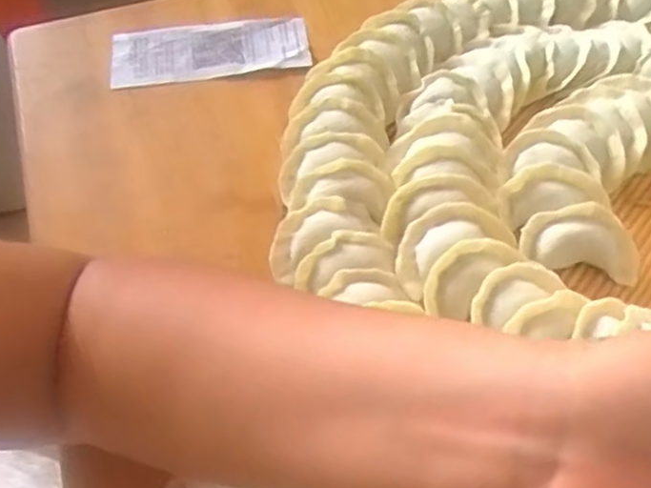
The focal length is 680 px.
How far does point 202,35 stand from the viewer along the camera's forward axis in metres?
0.487

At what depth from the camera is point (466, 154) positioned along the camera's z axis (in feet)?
1.253

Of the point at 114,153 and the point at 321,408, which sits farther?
the point at 114,153

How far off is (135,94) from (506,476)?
37.7 centimetres

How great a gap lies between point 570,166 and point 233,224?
19.8 centimetres

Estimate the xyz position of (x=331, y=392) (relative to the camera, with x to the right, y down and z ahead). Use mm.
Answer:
(2, 45, 210)

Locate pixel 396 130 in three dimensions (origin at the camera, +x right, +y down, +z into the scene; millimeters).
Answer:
(44, -71, 425)

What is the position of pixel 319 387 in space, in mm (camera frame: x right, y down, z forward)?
(-2, 45, 213)

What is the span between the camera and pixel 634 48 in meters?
0.437

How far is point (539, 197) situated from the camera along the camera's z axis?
14.77 inches

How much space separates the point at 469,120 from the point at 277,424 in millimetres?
237

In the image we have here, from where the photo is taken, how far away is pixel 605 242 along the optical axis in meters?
0.359

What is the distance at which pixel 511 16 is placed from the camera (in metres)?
0.457

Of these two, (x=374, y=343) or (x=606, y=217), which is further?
(x=606, y=217)

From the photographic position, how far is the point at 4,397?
0.287 m

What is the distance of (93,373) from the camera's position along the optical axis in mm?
262

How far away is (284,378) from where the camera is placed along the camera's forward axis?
221 millimetres

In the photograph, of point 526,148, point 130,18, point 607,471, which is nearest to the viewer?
point 607,471

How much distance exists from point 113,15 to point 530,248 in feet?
1.166

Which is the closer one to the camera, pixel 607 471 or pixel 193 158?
pixel 607 471

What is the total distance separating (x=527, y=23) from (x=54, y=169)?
32.8 centimetres

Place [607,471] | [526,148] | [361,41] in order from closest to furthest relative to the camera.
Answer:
[607,471]
[526,148]
[361,41]

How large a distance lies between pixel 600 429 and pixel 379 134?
26.5cm
